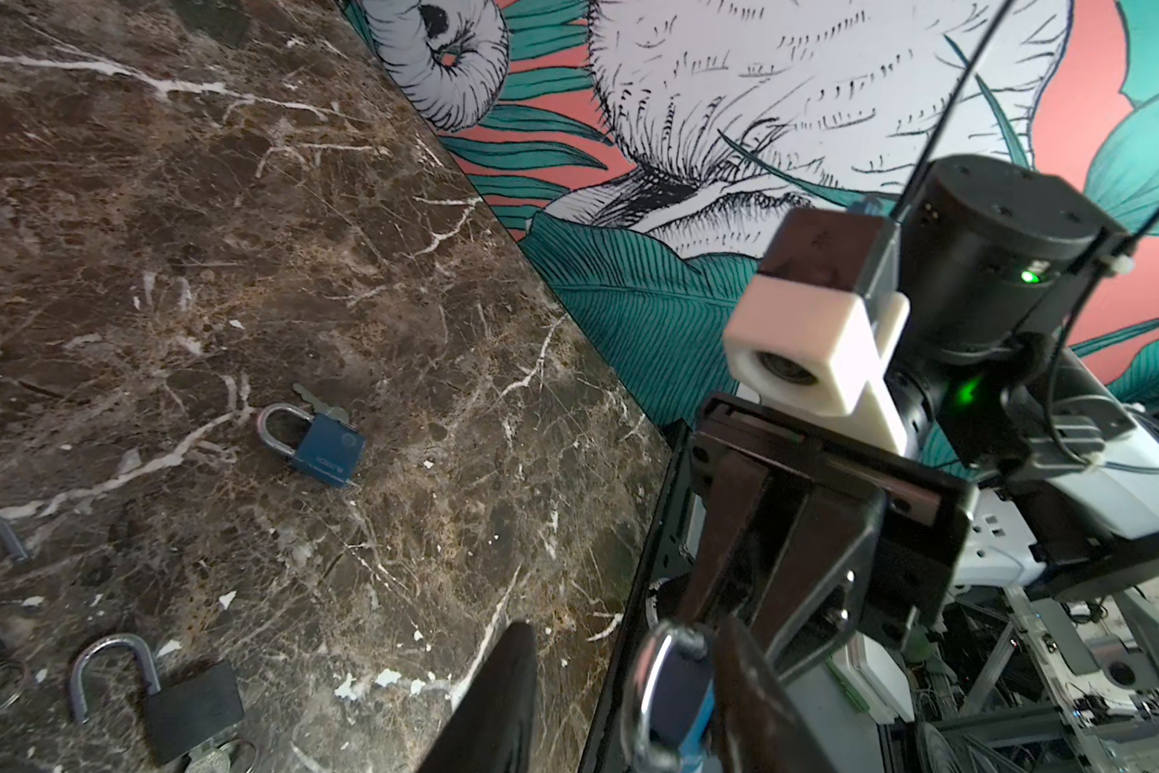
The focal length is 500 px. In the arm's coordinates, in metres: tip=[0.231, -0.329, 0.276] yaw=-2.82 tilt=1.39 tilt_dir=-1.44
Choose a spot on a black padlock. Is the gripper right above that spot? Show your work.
Black padlock: pixel (189, 713)
Spot straight below the gripper: below the picture
Gap right in the picture ≈ -0.016 m
Gap up in the picture ≈ 0.036 m
Picture right, in the arm's axes = (cos(yaw), sin(yaw)) = (cos(-2.82), sin(-2.82)) = (-0.949, -0.316)
Picture up, in the arm's axes = (-sin(yaw), cos(yaw)) = (0.316, -0.949)
Move = gap right * picture right + gap up * picture up = -0.016 * (-0.949, -0.316) + 0.036 * (0.316, -0.949) = (0.027, -0.029) m
New position = tip + move = (0.231, -0.329) + (0.027, -0.029) = (0.258, -0.358) m
Length of the move = sqrt(0.027^2 + (-0.029)^2) = 0.040 m
Lined up (within 0.02 m)? 0.040 >= 0.02, so no
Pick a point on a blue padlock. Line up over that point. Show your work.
Blue padlock: pixel (332, 446)
Spot straight below the gripper: below the picture
Gap right in the picture ≈ -0.013 m
Gap up in the picture ≈ 0.177 m
Picture right, in the arm's axes = (cos(yaw), sin(yaw)) = (cos(-2.82), sin(-2.82)) = (-0.949, -0.316)
Picture up, in the arm's axes = (-sin(yaw), cos(yaw)) = (0.316, -0.949)
Move = gap right * picture right + gap up * picture up = -0.013 * (-0.949, -0.316) + 0.177 * (0.316, -0.949) = (0.068, -0.164) m
New position = tip + move = (0.231, -0.329) + (0.068, -0.164) = (0.299, -0.493) m
Length of the move = sqrt(0.068^2 + (-0.164)^2) = 0.178 m
Lined up before moving (within 0.02 m)? 0.178 >= 0.02, so no
